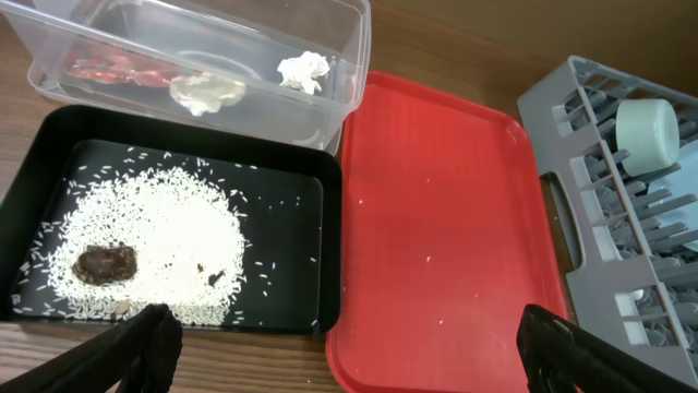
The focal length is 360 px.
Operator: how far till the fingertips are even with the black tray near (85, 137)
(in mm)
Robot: around 258 millimetres
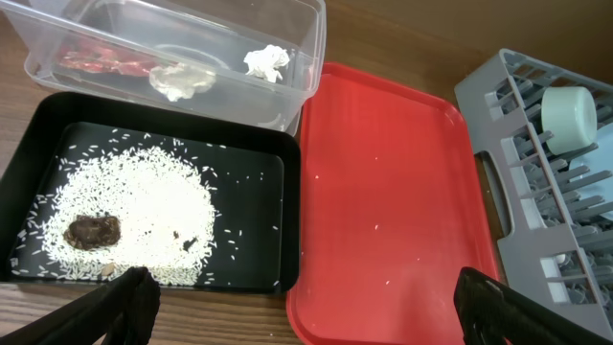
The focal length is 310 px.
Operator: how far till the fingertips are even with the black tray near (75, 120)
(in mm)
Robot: around 258 millimetres
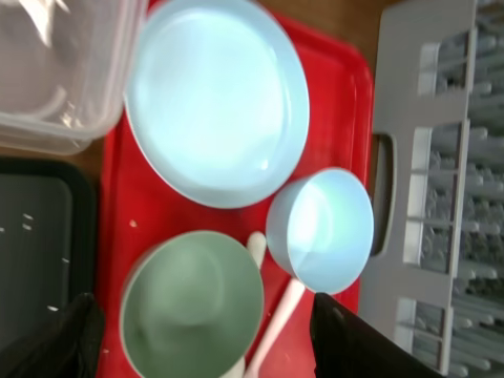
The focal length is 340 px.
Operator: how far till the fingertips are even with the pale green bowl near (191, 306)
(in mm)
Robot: around 154 millimetres
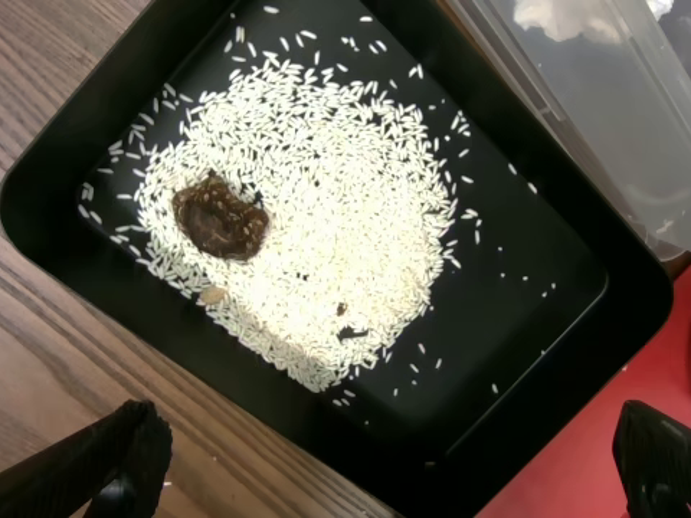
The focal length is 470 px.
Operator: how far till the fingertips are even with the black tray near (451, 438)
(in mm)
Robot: around 138 millimetres
